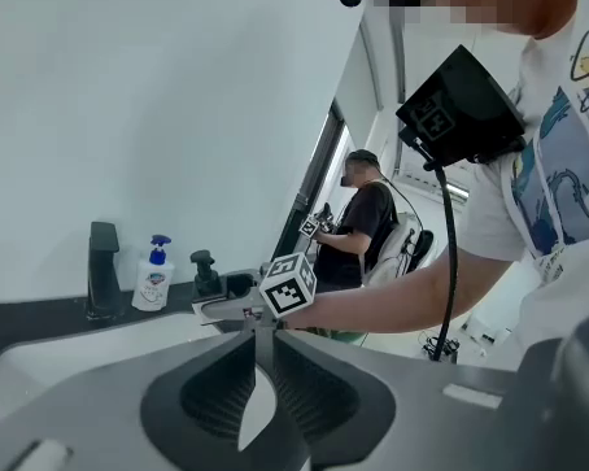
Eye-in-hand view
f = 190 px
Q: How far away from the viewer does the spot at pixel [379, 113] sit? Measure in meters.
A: 2.190
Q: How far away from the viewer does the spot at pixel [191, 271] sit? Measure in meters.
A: 0.510
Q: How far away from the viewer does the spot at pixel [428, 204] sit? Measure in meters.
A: 3.957
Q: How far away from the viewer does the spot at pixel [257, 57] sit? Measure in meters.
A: 0.401
